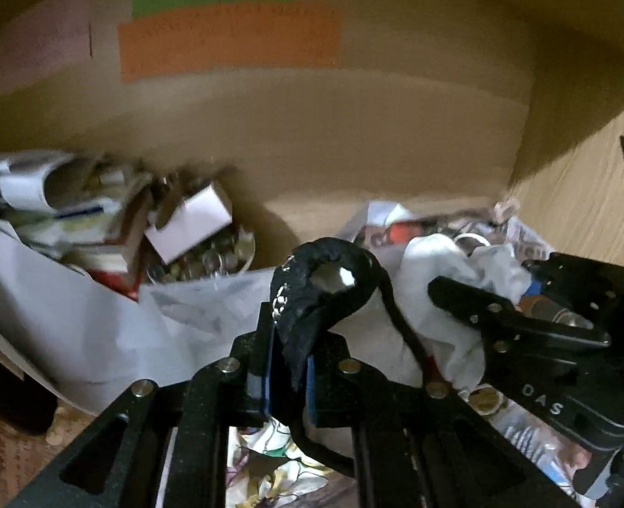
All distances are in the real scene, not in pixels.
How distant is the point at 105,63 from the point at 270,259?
28.6 centimetres

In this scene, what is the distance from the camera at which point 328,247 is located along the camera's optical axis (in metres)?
0.107

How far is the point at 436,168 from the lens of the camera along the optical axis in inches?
12.94

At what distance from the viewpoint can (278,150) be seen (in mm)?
268

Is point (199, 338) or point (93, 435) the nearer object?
point (93, 435)

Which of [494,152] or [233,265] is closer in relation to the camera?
[233,265]

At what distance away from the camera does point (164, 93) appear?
0.652 feet

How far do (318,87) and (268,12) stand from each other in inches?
3.49

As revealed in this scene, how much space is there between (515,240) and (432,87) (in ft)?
0.922

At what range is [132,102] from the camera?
192 mm

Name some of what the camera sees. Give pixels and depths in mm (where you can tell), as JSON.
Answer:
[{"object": "cardboard box", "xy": [339, 136], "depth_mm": 274}, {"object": "white cloth", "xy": [447, 270]}]

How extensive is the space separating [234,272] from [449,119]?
0.301 m

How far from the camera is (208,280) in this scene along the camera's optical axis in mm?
174

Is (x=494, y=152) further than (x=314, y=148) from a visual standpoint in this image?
Yes

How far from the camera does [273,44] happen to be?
0.650ft

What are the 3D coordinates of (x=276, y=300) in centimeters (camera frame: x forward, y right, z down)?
(9.9, -1.3, 1.6)

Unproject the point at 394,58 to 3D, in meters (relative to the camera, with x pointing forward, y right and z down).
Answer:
(0.228, 0.088, -0.196)

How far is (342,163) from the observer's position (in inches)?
11.61
